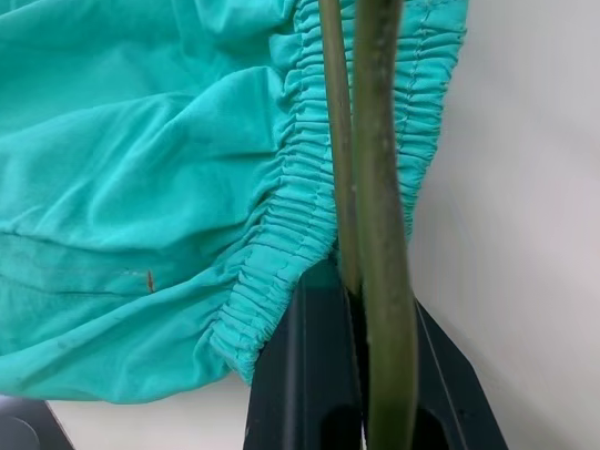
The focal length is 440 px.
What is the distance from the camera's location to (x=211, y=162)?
10.5 cm

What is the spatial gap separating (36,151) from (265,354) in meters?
0.09

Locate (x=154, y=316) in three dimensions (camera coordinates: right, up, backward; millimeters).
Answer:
(-34, -21, -101)

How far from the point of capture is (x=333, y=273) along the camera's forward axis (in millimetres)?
76

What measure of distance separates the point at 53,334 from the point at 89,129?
53mm

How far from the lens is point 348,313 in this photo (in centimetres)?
6.9

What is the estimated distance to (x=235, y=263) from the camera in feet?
0.33

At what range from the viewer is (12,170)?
114 mm

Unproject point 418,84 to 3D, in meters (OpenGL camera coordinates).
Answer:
(0.022, 0.026, -0.082)

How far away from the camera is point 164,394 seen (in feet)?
0.33

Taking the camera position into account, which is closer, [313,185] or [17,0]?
[313,185]

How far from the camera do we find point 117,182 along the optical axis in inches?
4.13

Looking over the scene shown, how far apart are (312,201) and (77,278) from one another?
6.2cm

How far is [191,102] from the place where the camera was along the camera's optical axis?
0.346 feet

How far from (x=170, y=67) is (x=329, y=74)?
5.5 cm

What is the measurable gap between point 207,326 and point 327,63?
6.2cm

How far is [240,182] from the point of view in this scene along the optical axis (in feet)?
0.34

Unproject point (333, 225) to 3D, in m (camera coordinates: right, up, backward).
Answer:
(0.007, 0.000, -0.091)

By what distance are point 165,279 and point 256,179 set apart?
3.2 cm
